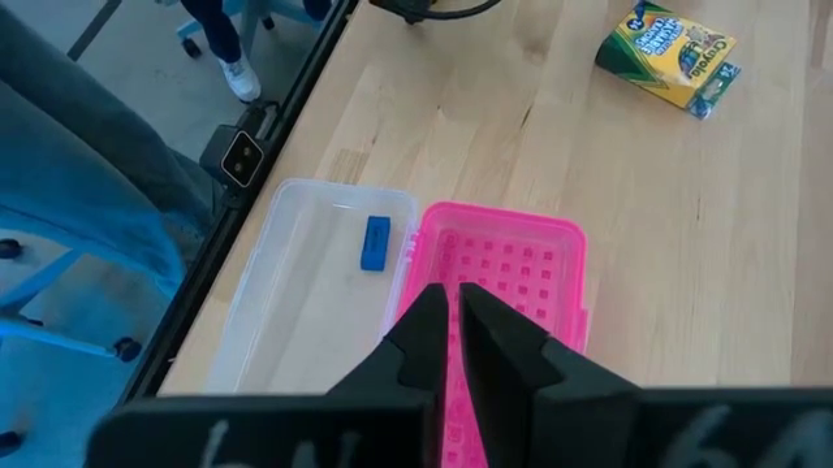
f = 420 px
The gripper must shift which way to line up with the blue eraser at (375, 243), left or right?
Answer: left
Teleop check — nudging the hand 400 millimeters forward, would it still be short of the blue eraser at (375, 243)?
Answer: No.
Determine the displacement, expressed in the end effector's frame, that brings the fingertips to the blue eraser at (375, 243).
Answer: Left 45 millimeters; down 86 millimeters; forward 252 millimeters.
